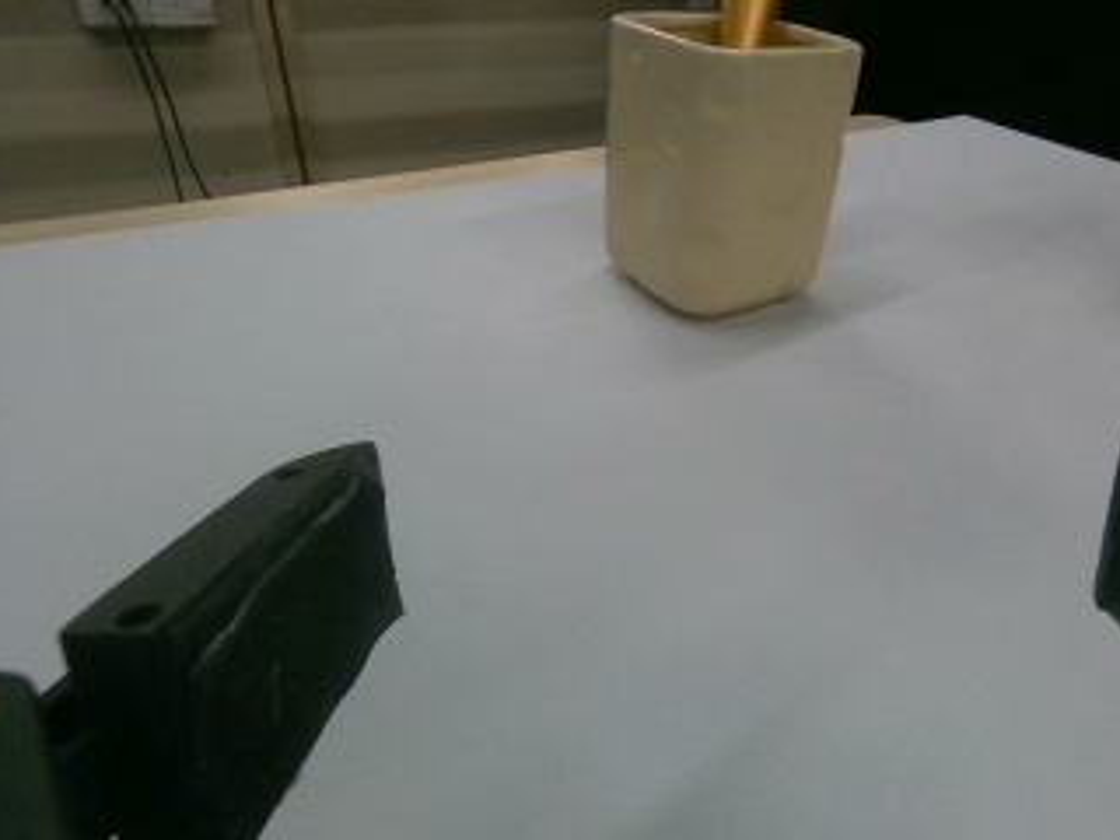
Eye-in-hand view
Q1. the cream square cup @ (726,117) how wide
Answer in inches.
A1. 3.8 in

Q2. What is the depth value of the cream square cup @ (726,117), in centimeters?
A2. The camera is 27.3 cm from the cream square cup @ (726,117).

